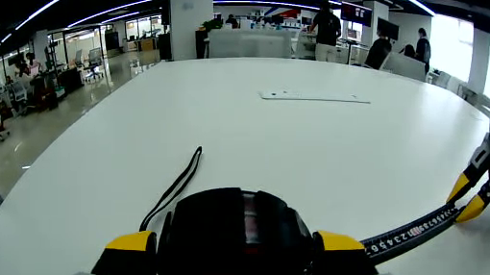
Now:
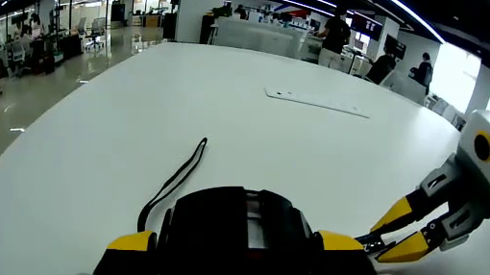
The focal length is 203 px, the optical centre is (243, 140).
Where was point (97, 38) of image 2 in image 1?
[96, 69]
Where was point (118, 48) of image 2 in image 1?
[119, 75]
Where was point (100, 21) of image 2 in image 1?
[96, 52]
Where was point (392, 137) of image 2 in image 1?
[395, 117]
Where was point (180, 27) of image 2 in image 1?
[175, 46]
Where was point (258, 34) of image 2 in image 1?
[252, 40]
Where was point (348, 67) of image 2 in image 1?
[346, 58]
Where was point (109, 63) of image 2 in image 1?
[110, 91]
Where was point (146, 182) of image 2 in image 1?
[147, 195]
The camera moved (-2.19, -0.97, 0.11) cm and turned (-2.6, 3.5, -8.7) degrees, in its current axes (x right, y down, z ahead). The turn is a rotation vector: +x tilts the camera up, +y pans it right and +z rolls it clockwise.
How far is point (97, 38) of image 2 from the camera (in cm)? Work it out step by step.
Same point in image 1: (96, 69)
Lens distortion: too large to triangulate
Estimated depth ≈ 367.3 cm
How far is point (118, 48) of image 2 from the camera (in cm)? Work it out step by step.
Same point in image 1: (119, 75)
Lens distortion: too large to triangulate
Estimated depth ≈ 356.4 cm
